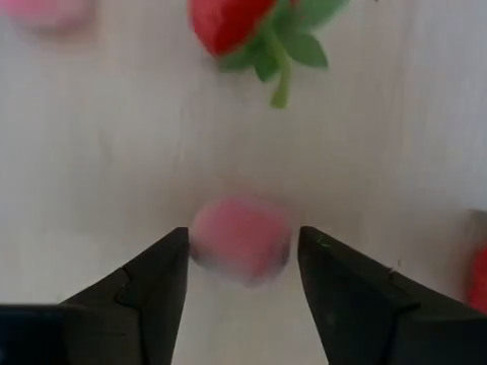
Question: A horizontal line sweeps down the photo from the top edge. Which of the red strawberry at (227, 20) or the pale pink berry does it touch first?
Answer: the red strawberry

Question: Treating the image as a 2D array with row 0 at the bottom, is the pale pink berry in a higher-numbered row than the red strawberry at (227, 20)?
Answer: no

